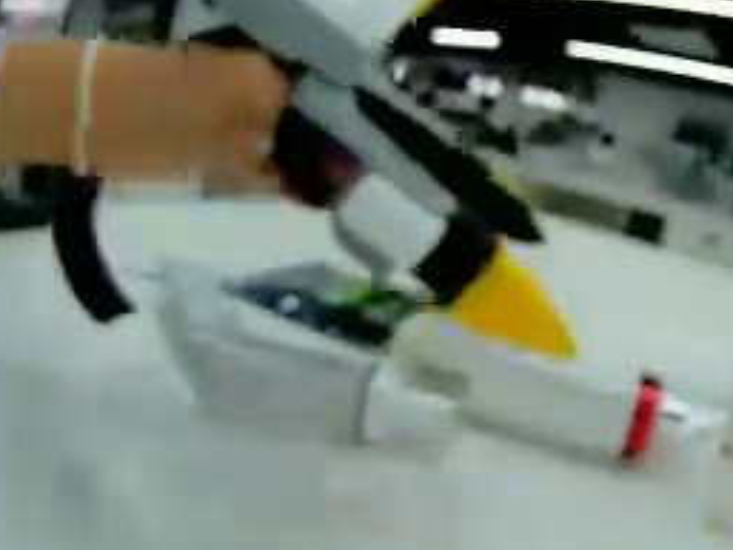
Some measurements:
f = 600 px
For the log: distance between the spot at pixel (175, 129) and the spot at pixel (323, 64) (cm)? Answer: Best guess: 6 cm.
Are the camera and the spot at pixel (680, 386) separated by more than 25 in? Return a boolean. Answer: False
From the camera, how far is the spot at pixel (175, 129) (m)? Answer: I'd say 0.21 m.
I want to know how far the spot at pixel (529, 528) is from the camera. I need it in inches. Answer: That's 8 in.
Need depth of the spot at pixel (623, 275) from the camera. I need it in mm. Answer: It's 694 mm away.
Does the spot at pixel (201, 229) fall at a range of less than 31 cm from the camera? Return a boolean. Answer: False
